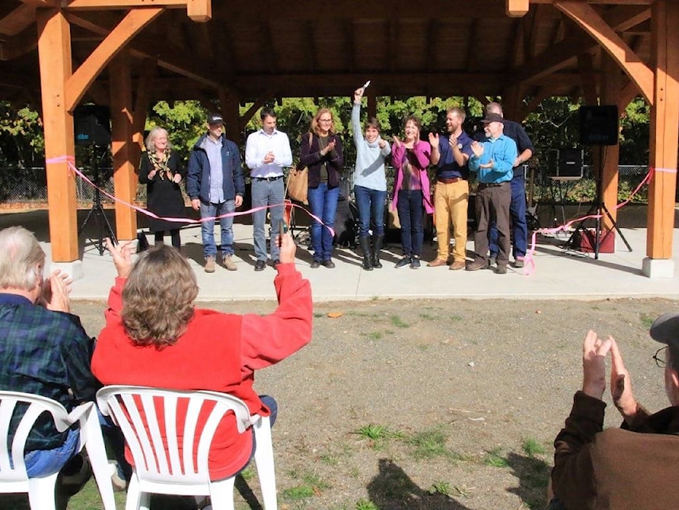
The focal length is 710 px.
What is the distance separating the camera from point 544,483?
3.03 m

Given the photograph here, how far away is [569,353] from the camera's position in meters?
4.77

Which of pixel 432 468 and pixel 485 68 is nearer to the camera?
pixel 432 468

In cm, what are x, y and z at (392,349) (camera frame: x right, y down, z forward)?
(36, 65, 489)

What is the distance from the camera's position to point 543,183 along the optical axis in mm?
17919

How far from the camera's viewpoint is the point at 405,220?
24.6ft

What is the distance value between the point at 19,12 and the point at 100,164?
17.0 m

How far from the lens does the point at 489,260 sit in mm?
7768

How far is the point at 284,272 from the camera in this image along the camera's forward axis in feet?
8.04

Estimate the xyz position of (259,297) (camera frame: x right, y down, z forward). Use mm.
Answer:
(-717, 384, 6412)

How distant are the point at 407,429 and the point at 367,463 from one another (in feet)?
1.44

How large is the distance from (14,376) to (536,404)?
2722 millimetres

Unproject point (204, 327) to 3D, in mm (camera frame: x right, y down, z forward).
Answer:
(-419, 227, 2218)

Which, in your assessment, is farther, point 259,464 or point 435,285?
point 435,285

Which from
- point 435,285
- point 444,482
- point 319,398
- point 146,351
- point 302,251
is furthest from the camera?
point 302,251

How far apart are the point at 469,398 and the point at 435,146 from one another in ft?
11.8

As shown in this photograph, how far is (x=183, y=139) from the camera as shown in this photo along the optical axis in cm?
2260

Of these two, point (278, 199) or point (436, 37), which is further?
point (436, 37)

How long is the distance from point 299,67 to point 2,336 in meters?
11.6

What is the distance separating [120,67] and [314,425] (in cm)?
691

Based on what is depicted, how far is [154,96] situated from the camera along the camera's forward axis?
1621 cm

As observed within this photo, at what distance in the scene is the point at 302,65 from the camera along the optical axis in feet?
43.4

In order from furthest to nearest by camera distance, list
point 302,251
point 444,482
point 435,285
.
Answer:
1. point 302,251
2. point 435,285
3. point 444,482
